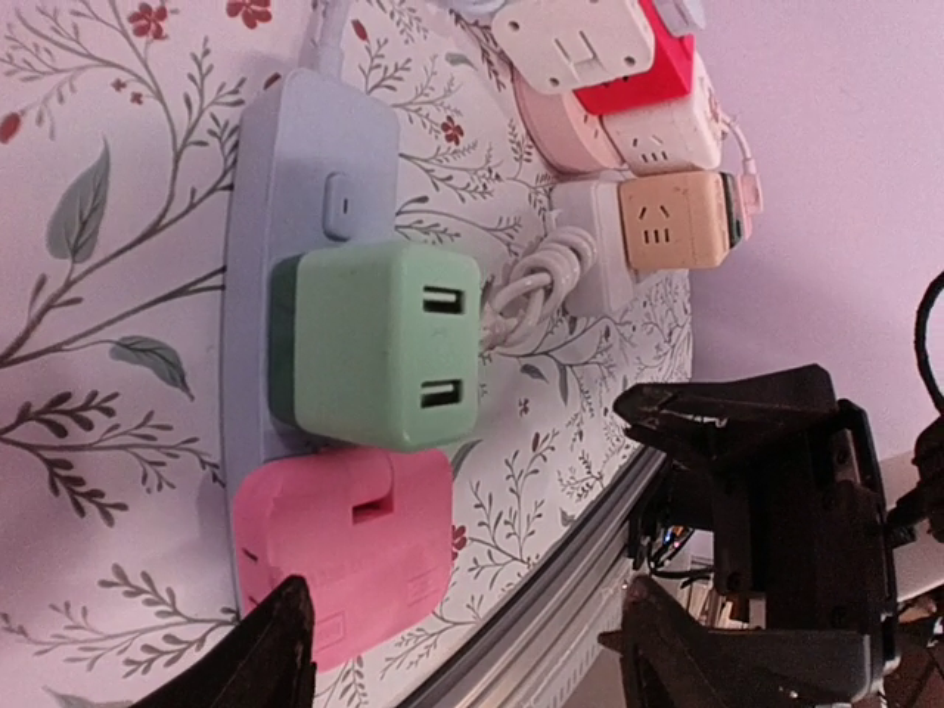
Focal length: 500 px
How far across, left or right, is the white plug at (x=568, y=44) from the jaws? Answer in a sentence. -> That's 4.4 cm to the right.
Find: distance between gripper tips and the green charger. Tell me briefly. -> Approximately 6.0 cm.
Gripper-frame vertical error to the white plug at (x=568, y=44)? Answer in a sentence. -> Jog 12.7 cm up.
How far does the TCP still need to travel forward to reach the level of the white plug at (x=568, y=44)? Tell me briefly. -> Still 16.8 cm.
